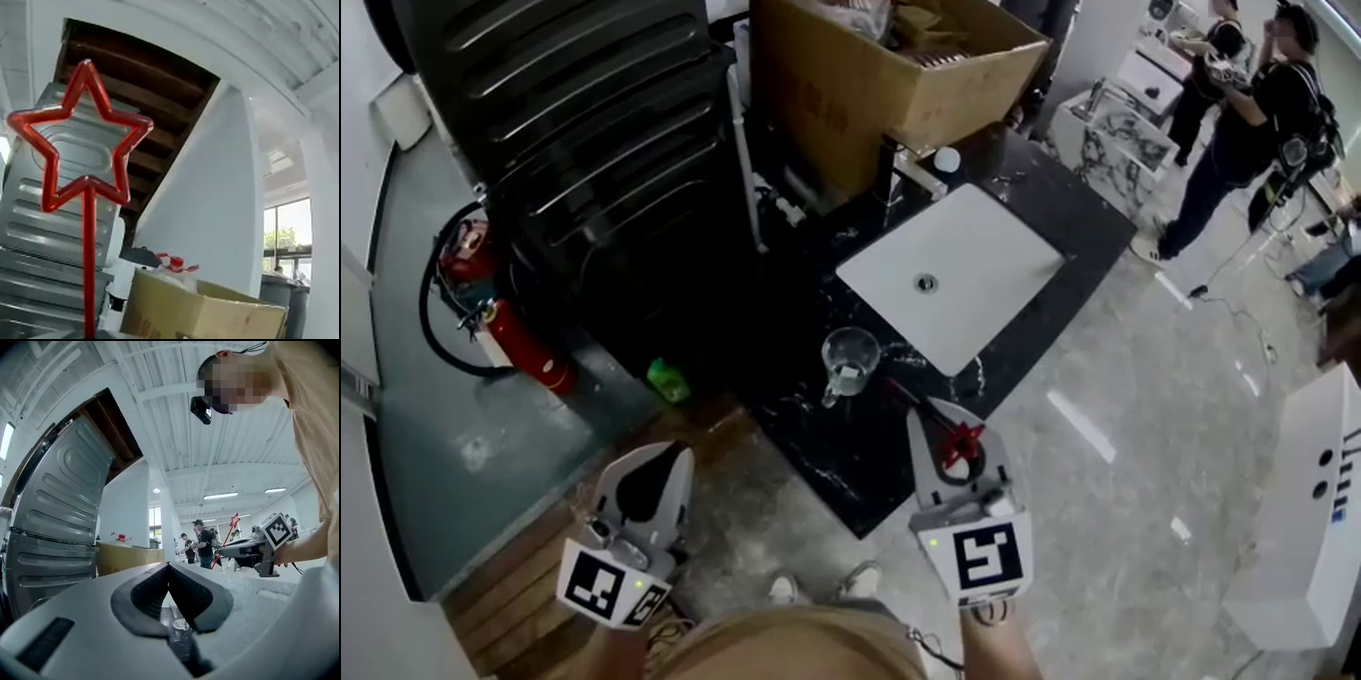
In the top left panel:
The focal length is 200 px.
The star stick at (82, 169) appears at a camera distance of 80.2 cm.
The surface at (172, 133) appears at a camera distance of 212.8 cm.
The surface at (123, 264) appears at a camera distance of 134.1 cm.
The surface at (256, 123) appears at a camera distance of 169.9 cm.
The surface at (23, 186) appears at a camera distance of 63.8 cm.
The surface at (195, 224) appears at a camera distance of 162.4 cm.
